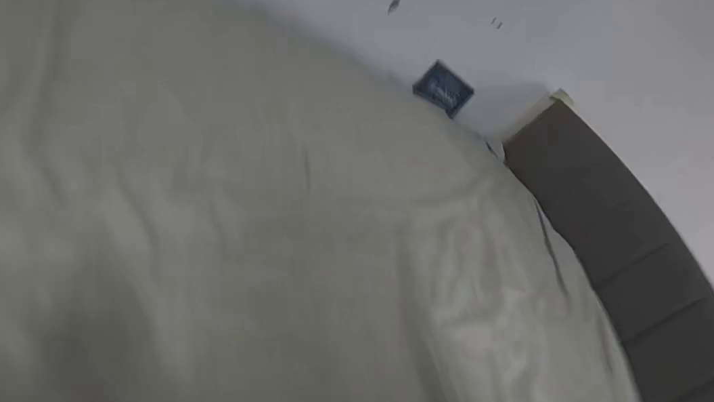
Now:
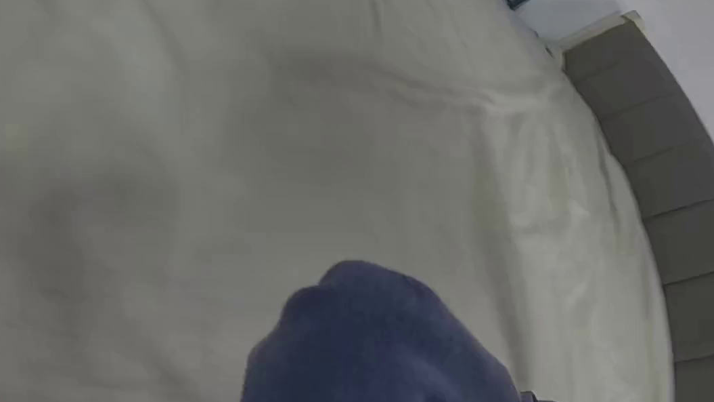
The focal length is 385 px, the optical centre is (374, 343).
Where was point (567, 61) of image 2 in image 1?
[507, 153]
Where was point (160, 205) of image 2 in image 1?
[149, 339]
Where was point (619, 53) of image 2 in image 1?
[553, 133]
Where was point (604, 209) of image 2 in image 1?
[548, 285]
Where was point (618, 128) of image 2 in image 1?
[560, 205]
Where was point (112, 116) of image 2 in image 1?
[112, 276]
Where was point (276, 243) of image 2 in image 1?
[231, 361]
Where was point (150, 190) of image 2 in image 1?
[142, 328]
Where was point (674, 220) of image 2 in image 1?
[622, 280]
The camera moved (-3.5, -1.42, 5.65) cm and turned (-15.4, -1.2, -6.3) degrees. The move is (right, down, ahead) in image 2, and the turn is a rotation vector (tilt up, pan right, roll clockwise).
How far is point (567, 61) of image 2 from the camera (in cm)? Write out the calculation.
Same point in image 1: (507, 153)
Lens distortion: too large to triangulate
Depth by eye ≈ 84.0 cm
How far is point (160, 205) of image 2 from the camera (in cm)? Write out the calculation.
Same point in image 1: (149, 339)
Lens distortion: too large to triangulate
Depth by eye ≈ 11.4 cm
